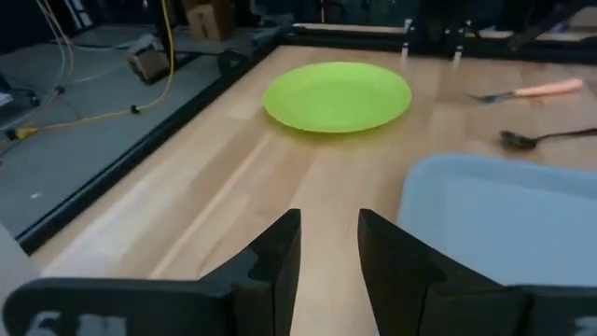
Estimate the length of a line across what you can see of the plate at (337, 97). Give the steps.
True size ~ 24.9 cm
Edges: (265, 97), (410, 97)
Apparent size = 410 - 265 = 145 px
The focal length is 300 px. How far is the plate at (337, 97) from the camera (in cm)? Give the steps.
Depth = focal length * true size / apparent size = 300 * 24.9 / 145 = 51.5 cm
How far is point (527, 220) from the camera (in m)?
0.32
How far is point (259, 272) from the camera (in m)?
0.06
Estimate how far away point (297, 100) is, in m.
0.55
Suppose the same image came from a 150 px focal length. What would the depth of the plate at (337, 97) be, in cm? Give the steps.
Depth = focal length * true size / apparent size = 150 * 24.9 / 145 = 25.8 cm
